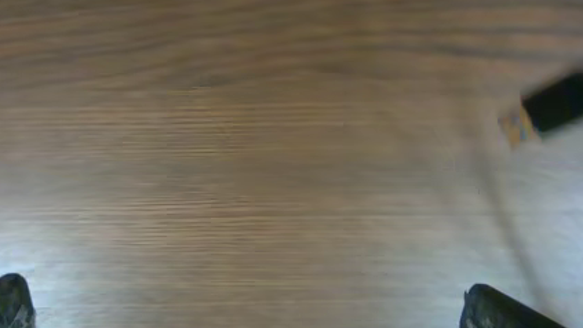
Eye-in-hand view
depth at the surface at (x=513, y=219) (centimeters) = 21.7
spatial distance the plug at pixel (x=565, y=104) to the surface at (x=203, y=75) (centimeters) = 15.9
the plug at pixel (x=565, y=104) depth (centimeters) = 20.2
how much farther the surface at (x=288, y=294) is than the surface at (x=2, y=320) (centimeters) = 14.7
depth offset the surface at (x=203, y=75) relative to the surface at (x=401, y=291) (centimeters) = -3.1
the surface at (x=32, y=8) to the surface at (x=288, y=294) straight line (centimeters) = 17.9
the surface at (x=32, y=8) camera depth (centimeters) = 18.5
